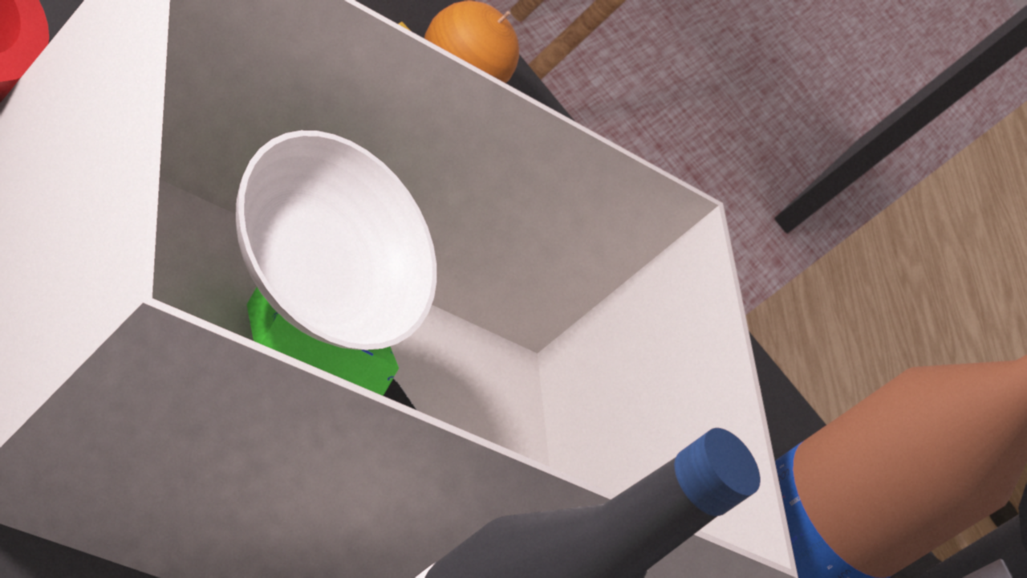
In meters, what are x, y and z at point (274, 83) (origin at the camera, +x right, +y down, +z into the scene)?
(-0.128, -0.110, 1.044)

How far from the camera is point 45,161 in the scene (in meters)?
0.947

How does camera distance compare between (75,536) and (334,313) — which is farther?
(334,313)

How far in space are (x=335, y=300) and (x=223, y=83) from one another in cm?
13.3

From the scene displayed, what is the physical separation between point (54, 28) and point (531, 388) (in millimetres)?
360

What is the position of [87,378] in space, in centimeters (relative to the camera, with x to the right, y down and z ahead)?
(-17.9, 3.8, 81.6)

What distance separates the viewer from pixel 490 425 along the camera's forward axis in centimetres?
116.4

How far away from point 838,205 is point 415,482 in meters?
2.602

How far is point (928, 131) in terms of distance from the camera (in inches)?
152.10

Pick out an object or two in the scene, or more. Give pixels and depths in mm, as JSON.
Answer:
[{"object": "bowl", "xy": [335, 241], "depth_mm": 1038}]

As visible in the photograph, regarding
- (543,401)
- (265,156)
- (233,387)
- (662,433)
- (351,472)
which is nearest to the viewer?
(233,387)

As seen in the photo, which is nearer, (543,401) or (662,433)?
(662,433)

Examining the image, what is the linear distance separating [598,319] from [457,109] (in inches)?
7.59

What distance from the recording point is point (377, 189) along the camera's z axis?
104.9 centimetres

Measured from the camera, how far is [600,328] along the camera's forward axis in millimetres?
1192

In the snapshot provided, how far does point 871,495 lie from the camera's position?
3.354 feet

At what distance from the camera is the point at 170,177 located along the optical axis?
109.1 centimetres

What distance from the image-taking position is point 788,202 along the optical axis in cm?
328.8
